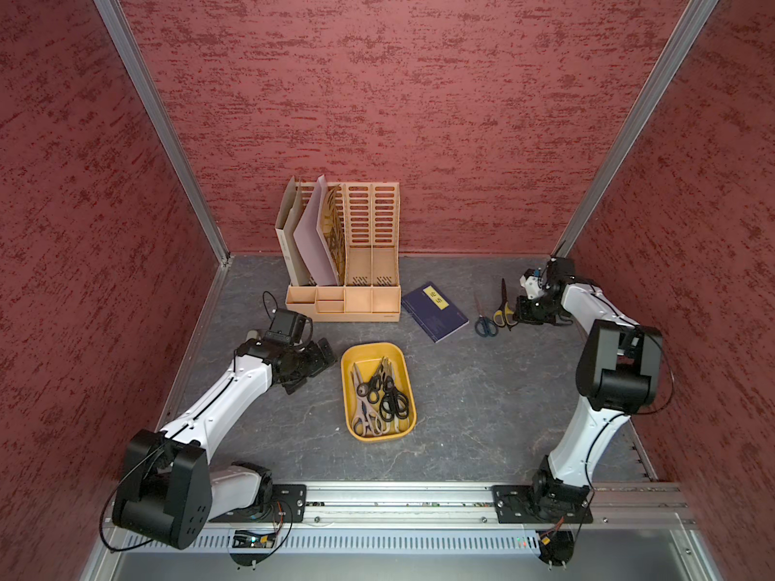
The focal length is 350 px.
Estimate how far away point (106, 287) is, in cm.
73.2
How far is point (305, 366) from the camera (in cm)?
74.6
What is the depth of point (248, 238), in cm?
121.9
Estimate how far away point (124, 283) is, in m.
0.780
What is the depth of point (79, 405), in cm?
66.8
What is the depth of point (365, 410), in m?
0.866
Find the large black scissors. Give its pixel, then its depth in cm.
(393, 404), 85.7 cm
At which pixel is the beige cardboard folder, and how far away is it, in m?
(292, 255), 0.929 m
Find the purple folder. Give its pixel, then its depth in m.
(308, 236), 0.957 m
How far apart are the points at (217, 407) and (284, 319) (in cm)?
22.8
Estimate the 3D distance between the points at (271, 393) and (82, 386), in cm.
38.7
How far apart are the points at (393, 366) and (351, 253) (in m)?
0.452
